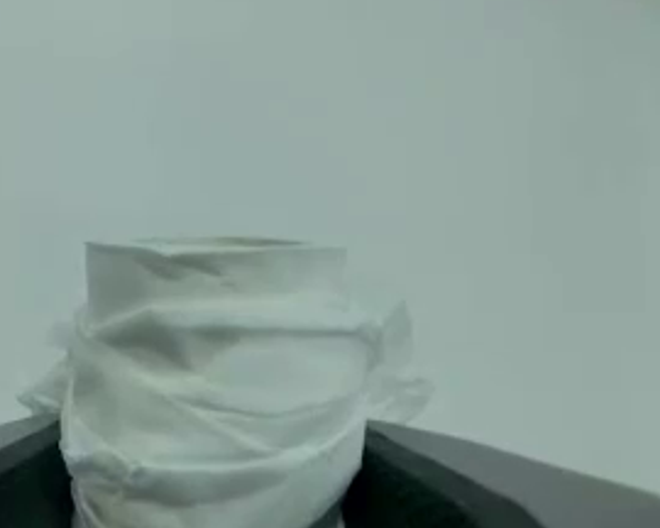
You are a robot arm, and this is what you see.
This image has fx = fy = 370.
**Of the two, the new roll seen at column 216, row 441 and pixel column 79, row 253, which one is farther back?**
Pixel column 79, row 253 is further away.

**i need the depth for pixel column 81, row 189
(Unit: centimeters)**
Roughly 54.6 centimeters.

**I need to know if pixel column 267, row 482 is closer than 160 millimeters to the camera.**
yes

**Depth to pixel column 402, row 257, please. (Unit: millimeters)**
The depth is 637 millimeters.

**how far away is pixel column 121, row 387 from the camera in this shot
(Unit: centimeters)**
7.4 centimeters from the camera.

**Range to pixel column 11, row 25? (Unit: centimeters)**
Close to 49.5 centimeters.

